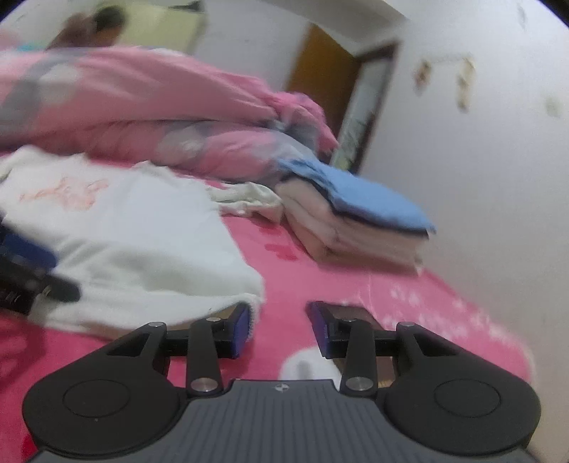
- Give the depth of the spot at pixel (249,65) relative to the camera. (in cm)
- 214 centimetres
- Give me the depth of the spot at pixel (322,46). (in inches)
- 79 inches
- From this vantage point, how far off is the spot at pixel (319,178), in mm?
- 400 millimetres
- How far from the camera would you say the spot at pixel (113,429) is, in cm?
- 4 centimetres
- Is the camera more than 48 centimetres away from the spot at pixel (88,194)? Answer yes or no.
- No
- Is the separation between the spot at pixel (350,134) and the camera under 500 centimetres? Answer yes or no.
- Yes
